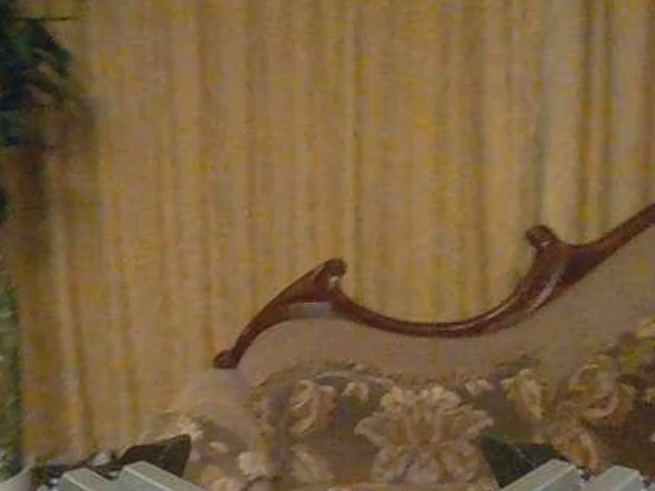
(1) Give the depth of the spot at (139,318) relative to the camera.
Solution: 2.3 metres
(2) Depth of the spot at (27,295) from the viewer?
Solution: 2.2 metres
(3) In the actual world, the spot at (49,226) is how far from the spot at (27,295)?
Solution: 0.3 metres
(4) Tell me how far into the scene the spot at (53,373) sits, measured from the camera.
Solution: 2.3 metres
